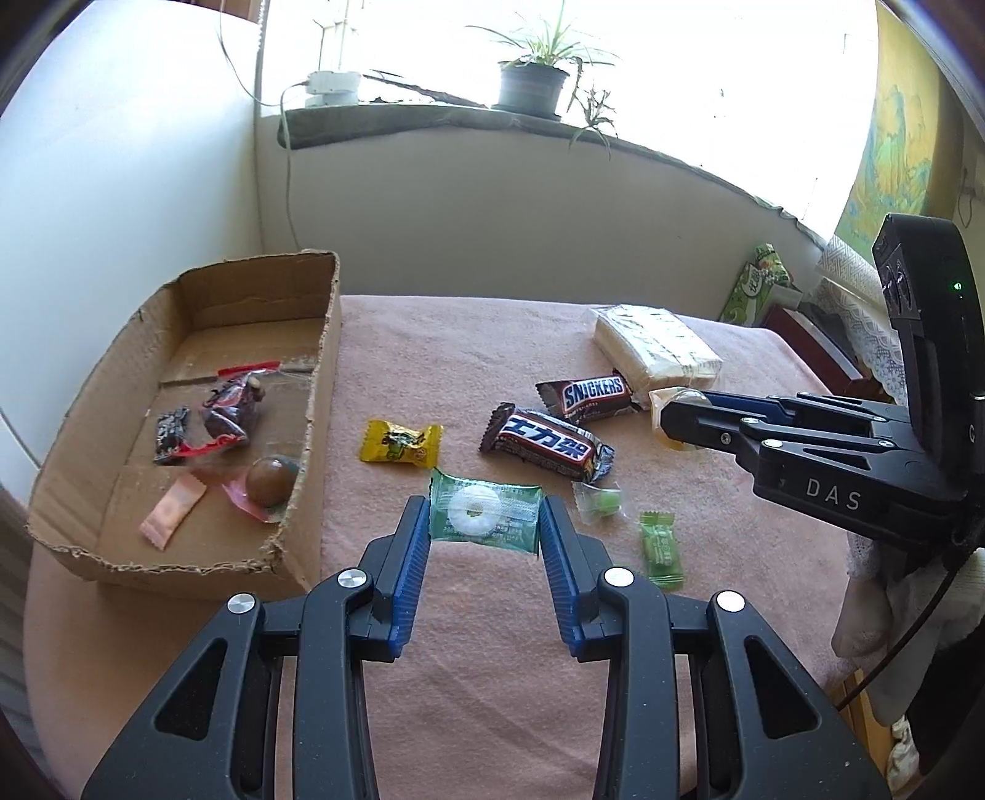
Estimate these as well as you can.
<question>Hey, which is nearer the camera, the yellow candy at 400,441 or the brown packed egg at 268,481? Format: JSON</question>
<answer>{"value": "brown packed egg"}</answer>
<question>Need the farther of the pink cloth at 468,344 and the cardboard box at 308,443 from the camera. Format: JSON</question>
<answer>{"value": "pink cloth"}</answer>
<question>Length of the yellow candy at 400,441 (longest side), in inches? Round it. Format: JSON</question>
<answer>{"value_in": 2}</answer>
